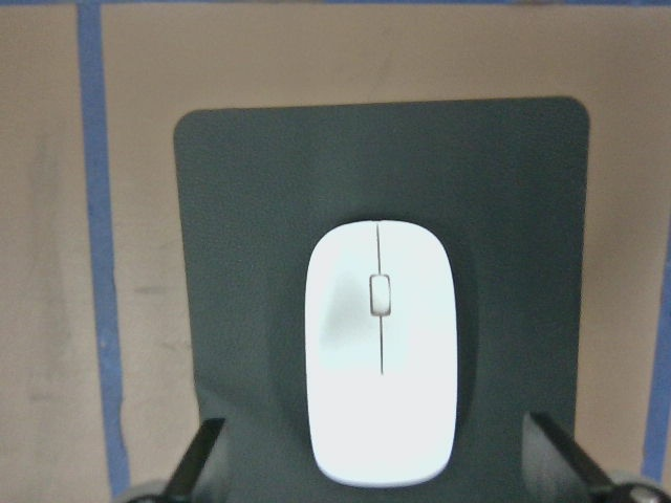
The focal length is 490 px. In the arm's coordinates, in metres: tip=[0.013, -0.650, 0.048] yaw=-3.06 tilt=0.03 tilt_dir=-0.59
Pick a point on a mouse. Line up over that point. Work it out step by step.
Mouse: at (381, 308)
Where the gripper would land: (371, 397)
Offset right in the image ≈ 0.005 m
Offset up in the image ≈ 0.036 m
Image right, in the arm's axes = (cos(yaw), sin(yaw)) = (cos(-3.06), sin(-3.06)) = (-0.997, -0.082)
Image up, in the arm's axes = (-sin(yaw), cos(yaw)) = (0.082, -0.997)
Move = offset right × image right + offset up × image up = 0.005 × (-0.997, -0.082) + 0.036 × (0.082, -0.997) = (-0.002, -0.036) m
Target = tip + move = (0.013, -0.650) + (-0.002, -0.036) = (0.011, -0.686) m
Distance to move = √((-0.002)² + (-0.036)²) = 0.036 m
Already lined up (within 0.02 m)? 0.036 ≥ 0.02, so no
